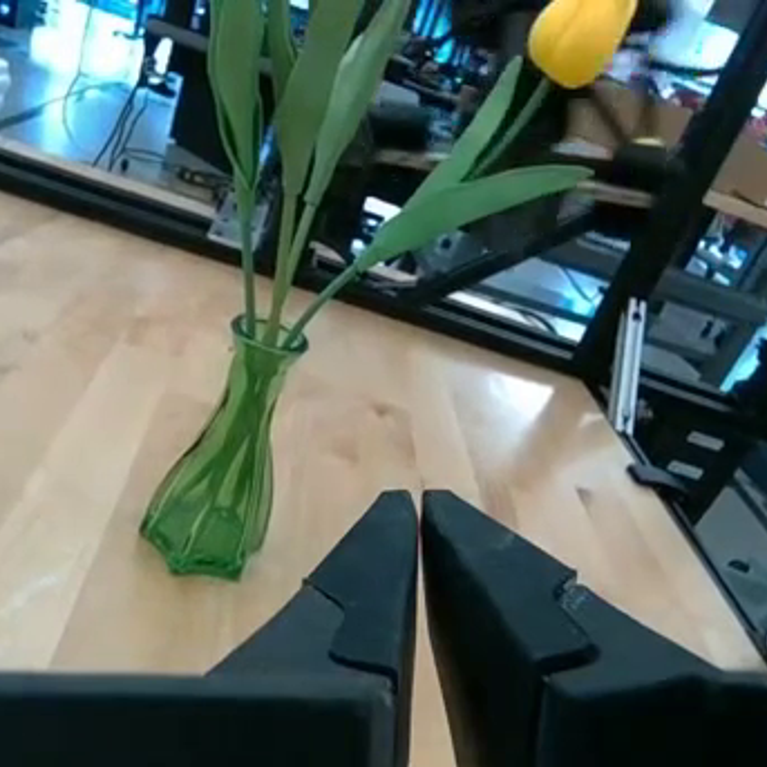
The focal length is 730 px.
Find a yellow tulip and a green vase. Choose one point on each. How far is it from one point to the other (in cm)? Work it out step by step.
Yellow tulip: at (580, 45), depth ≈ 29.5 cm
Green vase: at (206, 513), depth ≈ 35.4 cm
Gap across the image ≈ 25.9 cm
Depth gap = 35.4 − 29.5 = 5.9 cm
Distance = √(gap across the image² + depth gap²) = √(25.9² + 5.9²) = 26.6 cm
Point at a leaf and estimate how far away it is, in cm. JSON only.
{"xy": [361, 65], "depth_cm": 27.1}
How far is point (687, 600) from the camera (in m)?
0.505
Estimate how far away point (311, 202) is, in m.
0.281
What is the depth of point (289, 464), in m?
0.479
